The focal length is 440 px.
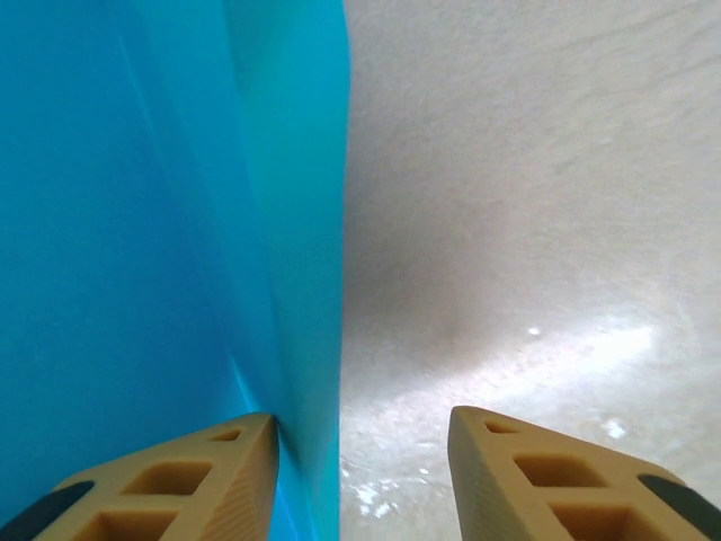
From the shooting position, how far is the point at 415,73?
9.9cm

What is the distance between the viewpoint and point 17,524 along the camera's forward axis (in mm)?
55

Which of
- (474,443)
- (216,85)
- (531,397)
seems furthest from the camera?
(531,397)

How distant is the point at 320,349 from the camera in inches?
4.42

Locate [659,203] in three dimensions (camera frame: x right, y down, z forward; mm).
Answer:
(72, -15, 104)

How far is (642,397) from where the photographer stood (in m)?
0.115

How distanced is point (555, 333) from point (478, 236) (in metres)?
0.033

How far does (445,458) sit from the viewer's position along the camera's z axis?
0.122m

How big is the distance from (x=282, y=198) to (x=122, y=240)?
42mm

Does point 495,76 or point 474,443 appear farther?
point 495,76

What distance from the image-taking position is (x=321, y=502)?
0.109m

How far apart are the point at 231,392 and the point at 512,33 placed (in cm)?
11.4

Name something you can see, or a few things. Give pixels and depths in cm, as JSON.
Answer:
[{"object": "paper", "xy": [169, 225], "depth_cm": 11.1}]

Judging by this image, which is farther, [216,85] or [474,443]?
[216,85]

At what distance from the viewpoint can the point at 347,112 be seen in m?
0.102

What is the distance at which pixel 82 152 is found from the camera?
0.103m

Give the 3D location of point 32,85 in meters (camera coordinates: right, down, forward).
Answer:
(-0.073, -0.041, 0.097)

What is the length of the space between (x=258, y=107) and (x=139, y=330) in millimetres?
65
